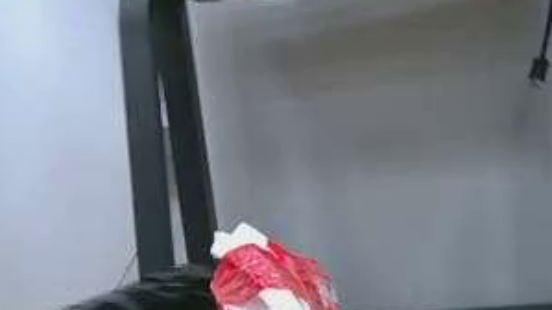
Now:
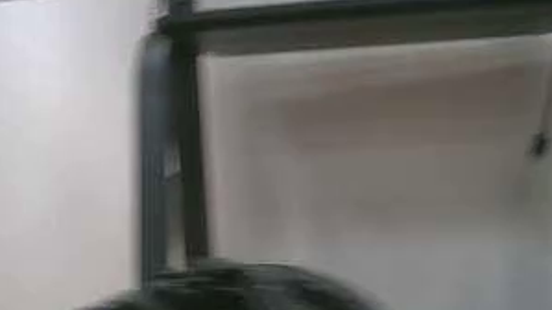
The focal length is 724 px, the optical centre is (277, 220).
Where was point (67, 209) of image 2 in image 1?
[62, 170]
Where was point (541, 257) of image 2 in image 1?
[545, 185]
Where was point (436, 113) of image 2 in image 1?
[430, 45]
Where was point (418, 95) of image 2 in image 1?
[410, 27]
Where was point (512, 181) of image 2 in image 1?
[512, 110]
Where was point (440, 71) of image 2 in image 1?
[432, 1]
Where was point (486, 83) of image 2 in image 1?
[480, 11]
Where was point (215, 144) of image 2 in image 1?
[206, 94]
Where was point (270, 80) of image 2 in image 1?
[258, 23]
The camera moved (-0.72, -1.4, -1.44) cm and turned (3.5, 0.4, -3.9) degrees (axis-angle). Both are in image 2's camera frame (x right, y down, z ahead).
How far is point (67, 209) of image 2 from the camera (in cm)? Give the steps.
Match in image 1: (62, 170)
Lens distortion: small
Corrected for the turn = (62, 170) rotated by (-3.5, -0.4, 3.9) degrees = (60, 200)
Parallax in y = 200 - 209 = -9 px, too small to triangulate
Depth by eye ≈ 120.1 cm
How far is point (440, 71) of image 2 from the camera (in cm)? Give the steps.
Match in image 1: (432, 1)
Lens distortion: small
Corrected for the turn = (432, 1) rotated by (-3.5, -0.4, 3.9) degrees = (437, 59)
Parallax in y = 59 - 71 = -12 px
Pixels from centre = 59 - 220 = -161 px
Depth = (focal length · move down - pixels from centre · move ahead) / parallax = (724 · (-1.4) - (-161) · (-1.44)) / (-12) = (-1013.6 - 231.84) / (-12) = -1245.44 / (-12) = 103.8 cm
